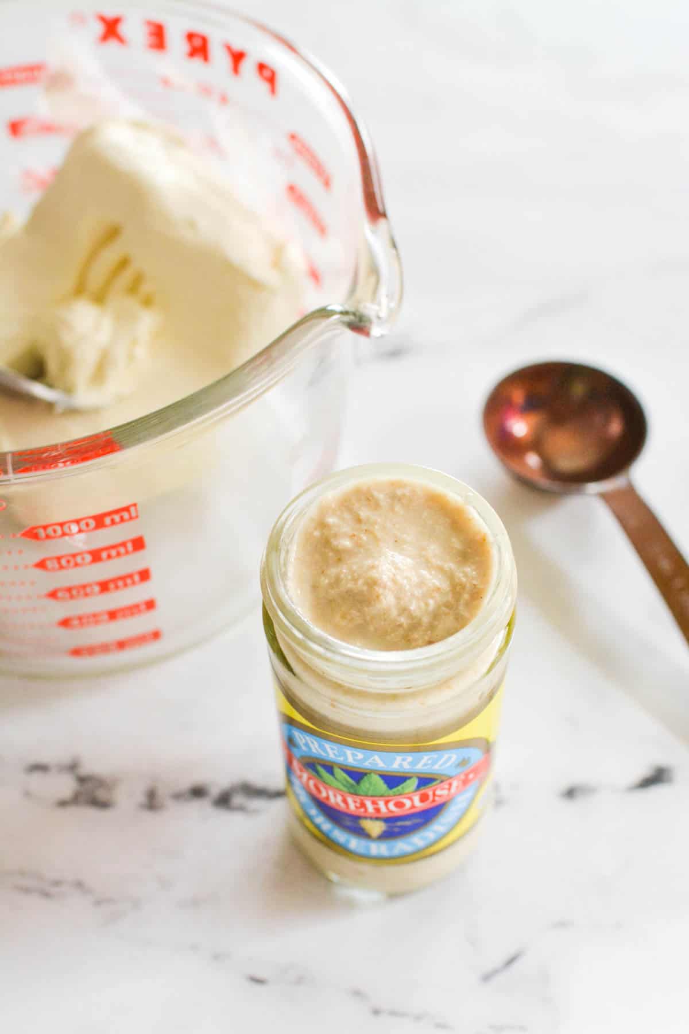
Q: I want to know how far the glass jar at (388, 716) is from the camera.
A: about 33.7cm
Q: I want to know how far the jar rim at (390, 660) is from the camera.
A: about 32.6cm
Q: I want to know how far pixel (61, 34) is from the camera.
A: about 49.8cm
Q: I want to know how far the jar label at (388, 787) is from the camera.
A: about 35.4cm
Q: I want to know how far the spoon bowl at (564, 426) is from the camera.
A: about 48.0cm
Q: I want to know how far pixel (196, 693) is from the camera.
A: about 43.8cm
